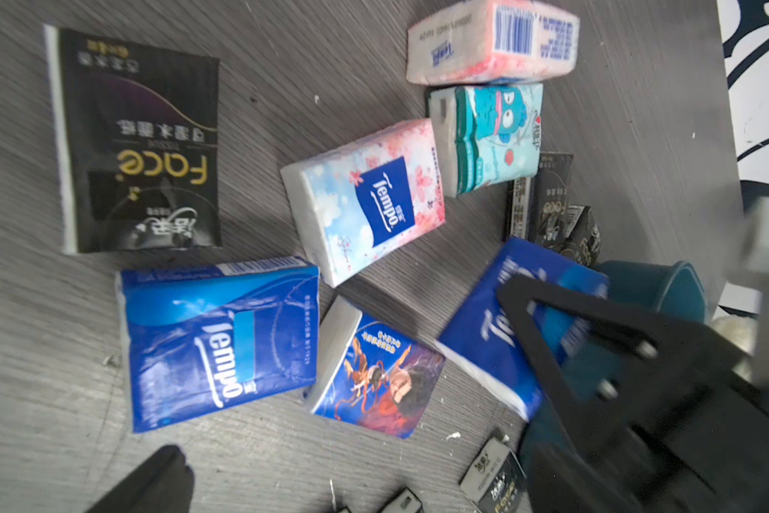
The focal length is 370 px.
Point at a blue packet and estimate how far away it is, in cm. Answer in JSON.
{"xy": [220, 325], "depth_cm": 13.7}
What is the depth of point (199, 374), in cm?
13.5
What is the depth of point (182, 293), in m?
0.128
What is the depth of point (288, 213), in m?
0.175
